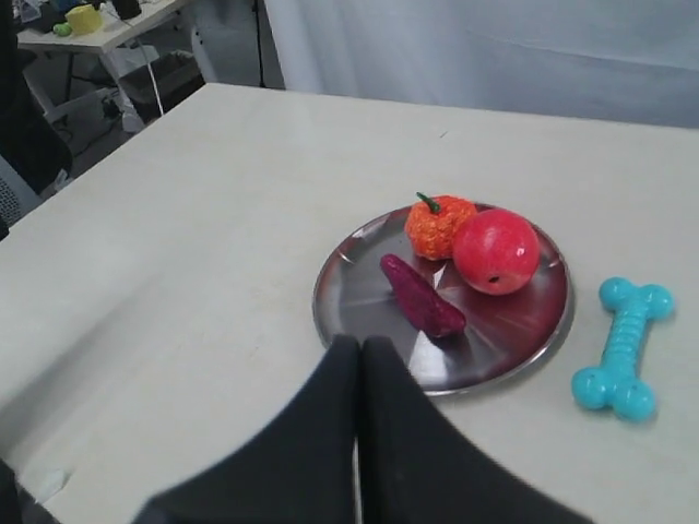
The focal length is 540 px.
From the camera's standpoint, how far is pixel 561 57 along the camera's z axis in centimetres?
106.4

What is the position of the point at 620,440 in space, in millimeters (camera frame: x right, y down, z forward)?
(210, 155, 419)

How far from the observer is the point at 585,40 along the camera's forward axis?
1.022m

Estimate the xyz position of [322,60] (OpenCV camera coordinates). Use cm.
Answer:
(-6.7, -46.3, 139.3)

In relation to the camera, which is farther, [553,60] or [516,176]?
[553,60]

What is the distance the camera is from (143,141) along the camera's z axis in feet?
3.303

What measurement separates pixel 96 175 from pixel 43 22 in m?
1.273

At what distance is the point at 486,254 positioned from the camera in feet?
1.651

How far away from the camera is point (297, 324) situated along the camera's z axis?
0.580 m

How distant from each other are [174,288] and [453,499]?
0.656 m

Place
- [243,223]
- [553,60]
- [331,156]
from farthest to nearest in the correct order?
1. [553,60]
2. [331,156]
3. [243,223]

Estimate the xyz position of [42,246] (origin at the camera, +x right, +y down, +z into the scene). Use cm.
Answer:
(-46.4, 0.9, 82.3)

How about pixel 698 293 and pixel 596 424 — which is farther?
pixel 698 293

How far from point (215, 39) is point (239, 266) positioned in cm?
316.7

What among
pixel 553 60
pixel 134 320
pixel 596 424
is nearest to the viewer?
pixel 596 424

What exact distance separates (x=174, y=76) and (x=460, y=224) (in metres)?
1.990

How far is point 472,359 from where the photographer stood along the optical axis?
49.5 centimetres

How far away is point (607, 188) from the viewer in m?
0.624

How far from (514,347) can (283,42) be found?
3.553 ft

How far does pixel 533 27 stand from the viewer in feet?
3.475

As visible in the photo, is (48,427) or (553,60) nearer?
(48,427)

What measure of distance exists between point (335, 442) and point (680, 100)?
3.764 ft

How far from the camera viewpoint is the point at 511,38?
109.4 centimetres
